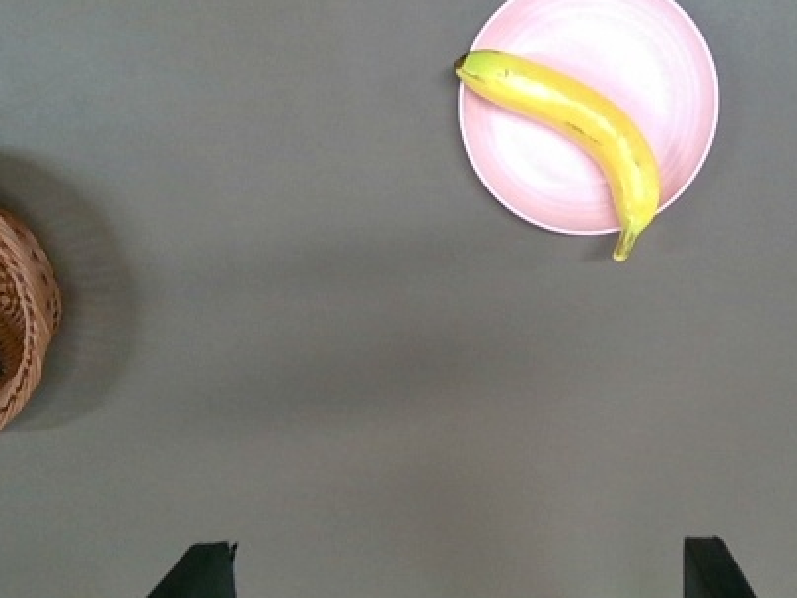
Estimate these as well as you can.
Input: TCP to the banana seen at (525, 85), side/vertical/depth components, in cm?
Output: right: 2.6, up: 15.1 and forward: 41.1
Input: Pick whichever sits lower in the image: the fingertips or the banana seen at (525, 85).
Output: the fingertips
